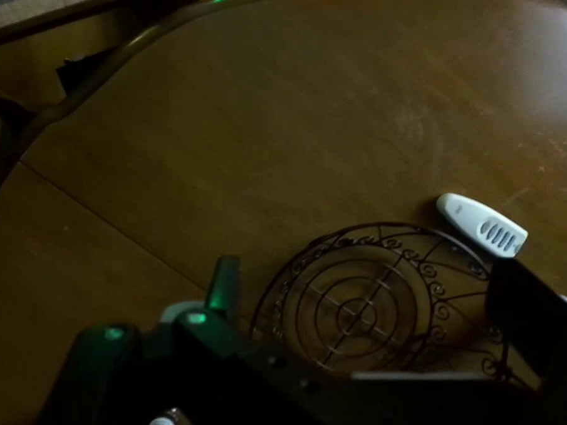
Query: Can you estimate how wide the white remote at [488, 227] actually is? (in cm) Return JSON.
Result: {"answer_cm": 4.5}
